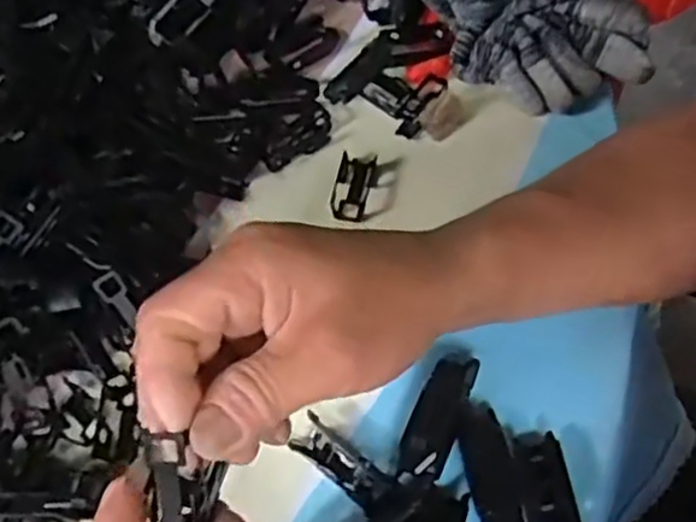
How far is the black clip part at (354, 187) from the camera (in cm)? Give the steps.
Endpoints: (363, 157), (344, 223)
Real span ≈ 3.8 cm
Span in pixels = sqrt((363 - 344)^2 + (223 - 157)^2) = 69 px
Focal length ≈ 770 px
Distance = focal length * real span / span in pixels = 770 * 3.8 / 69 = 42.4 cm
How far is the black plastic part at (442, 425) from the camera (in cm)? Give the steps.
Endpoints: (462, 353), (411, 478)
Real span ≈ 6.5 cm
Span in pixels = sqrt((462 - 411)^2 + (478 - 353)^2) = 135 px
Distance = focal length * real span / span in pixels = 770 * 6.5 / 135 = 37.1 cm
